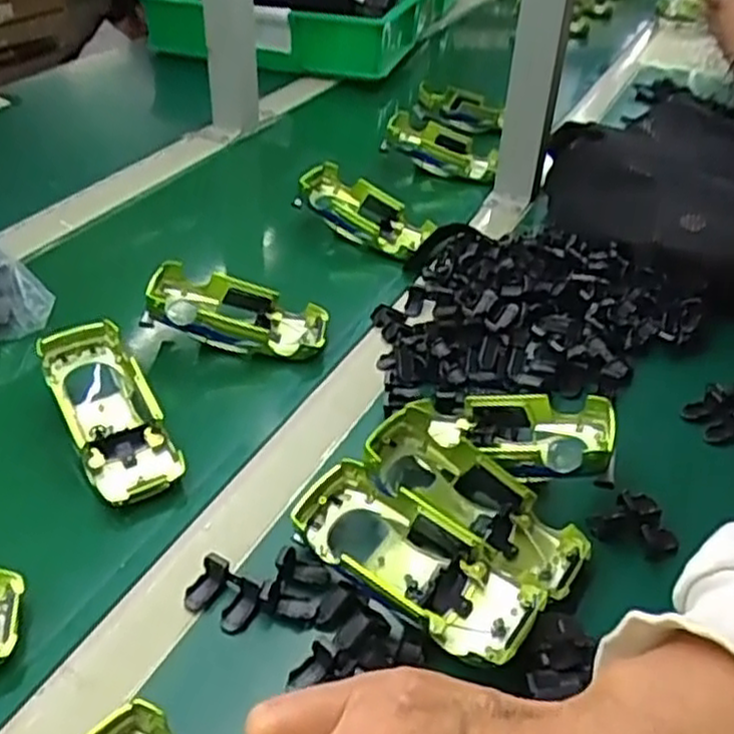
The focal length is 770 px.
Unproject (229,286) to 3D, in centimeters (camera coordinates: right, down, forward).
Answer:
(-10.6, -6.2, 59.5)

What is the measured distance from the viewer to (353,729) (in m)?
0.192

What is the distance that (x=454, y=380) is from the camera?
1.788ft

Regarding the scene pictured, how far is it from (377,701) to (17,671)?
264 mm

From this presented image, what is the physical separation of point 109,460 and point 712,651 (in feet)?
1.201

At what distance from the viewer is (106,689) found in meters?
0.360

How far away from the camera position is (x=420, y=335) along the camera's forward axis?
55.6 cm

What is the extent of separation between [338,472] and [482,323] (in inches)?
7.63

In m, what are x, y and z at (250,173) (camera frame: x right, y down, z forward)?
(-0.172, -0.284, 1.135)

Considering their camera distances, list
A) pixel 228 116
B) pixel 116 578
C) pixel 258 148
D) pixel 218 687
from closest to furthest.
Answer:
pixel 218 687 < pixel 116 578 < pixel 228 116 < pixel 258 148

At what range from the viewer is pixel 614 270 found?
0.631 m

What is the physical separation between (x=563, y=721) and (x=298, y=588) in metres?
0.220

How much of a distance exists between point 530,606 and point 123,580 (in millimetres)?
216

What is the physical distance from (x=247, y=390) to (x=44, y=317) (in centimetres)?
16.5

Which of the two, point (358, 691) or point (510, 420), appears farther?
point (510, 420)

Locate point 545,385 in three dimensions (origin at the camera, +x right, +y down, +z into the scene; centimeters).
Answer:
(12.7, 1.3, 54.9)

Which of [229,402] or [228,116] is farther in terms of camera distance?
[228,116]

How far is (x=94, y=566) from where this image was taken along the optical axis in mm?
426

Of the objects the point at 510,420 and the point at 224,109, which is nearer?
the point at 510,420

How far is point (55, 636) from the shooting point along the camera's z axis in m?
0.397

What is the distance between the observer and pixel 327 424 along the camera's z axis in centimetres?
50.9

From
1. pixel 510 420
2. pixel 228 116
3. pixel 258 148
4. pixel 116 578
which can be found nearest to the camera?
pixel 116 578

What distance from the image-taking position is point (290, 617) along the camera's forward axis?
1.289ft
